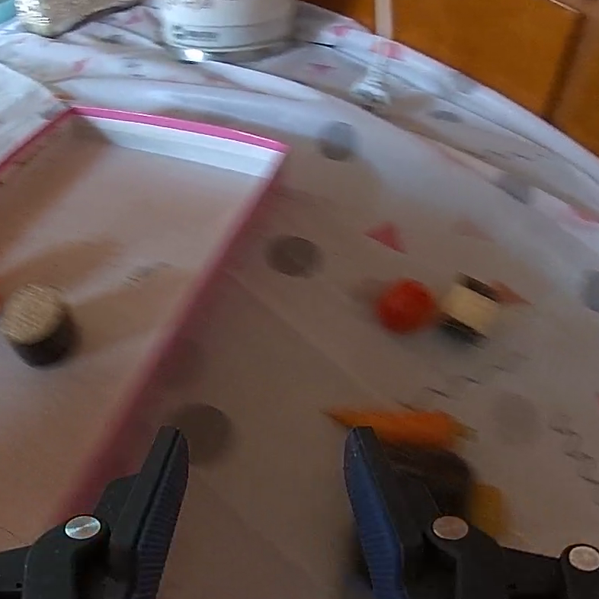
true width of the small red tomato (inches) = 1.2
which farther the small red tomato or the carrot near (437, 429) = small red tomato
